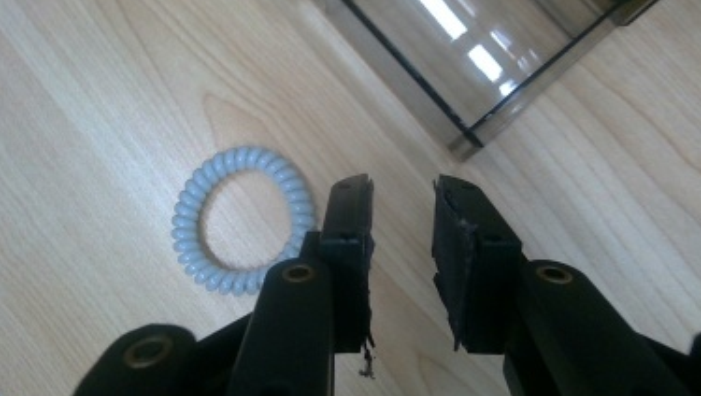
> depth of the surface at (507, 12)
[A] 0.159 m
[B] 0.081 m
[A]
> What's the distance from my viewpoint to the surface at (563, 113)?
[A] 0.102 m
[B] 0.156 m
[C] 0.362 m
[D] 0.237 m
[B]
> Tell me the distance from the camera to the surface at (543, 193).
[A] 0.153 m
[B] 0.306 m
[A]
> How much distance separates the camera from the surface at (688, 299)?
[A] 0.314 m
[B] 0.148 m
[B]
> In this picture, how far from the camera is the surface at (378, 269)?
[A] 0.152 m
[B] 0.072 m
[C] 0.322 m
[A]
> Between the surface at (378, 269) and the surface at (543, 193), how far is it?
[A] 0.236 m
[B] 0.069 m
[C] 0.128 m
[B]
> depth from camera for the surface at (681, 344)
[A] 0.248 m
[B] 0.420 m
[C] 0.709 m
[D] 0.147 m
[D]
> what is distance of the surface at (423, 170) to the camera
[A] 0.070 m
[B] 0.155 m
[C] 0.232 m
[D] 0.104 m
[B]
